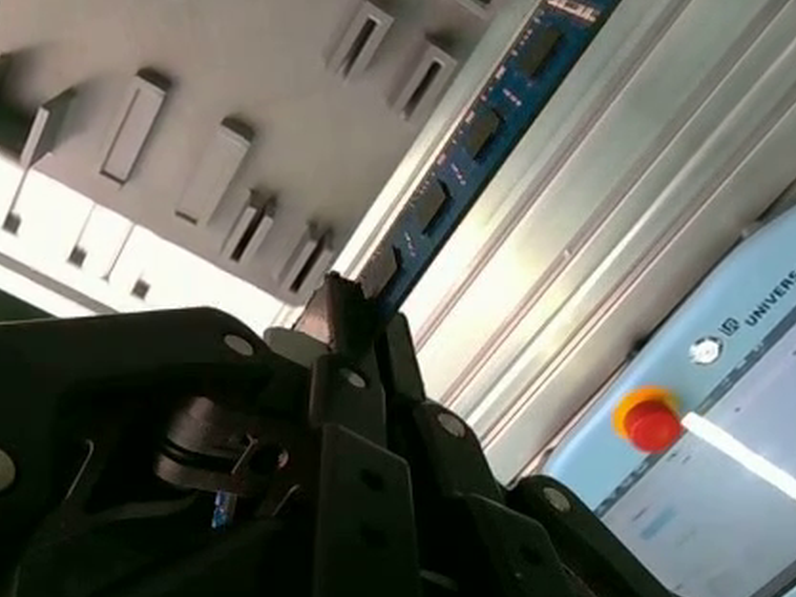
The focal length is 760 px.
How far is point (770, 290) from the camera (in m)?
0.397
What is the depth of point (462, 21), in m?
0.356
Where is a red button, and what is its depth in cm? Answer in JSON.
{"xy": [651, 422], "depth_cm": 42.1}
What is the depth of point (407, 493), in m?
0.100
